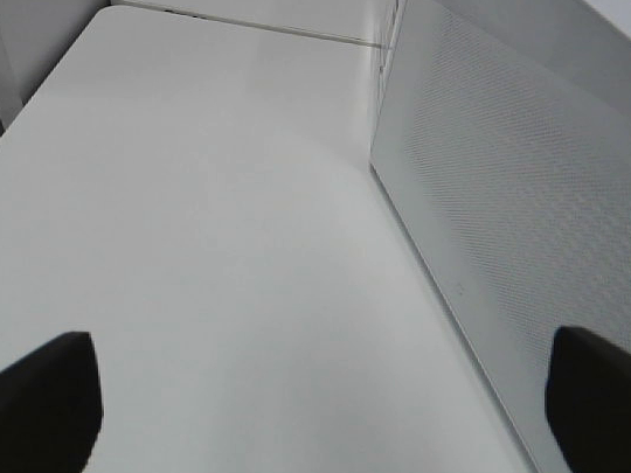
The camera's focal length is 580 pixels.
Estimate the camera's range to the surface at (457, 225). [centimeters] 40.0 cm
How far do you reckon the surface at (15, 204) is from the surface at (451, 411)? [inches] 14.4 in
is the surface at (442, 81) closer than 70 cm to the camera yes
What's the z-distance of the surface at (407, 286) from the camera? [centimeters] 44.8 cm
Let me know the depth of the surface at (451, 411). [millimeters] 384 mm
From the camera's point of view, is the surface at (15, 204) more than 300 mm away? yes
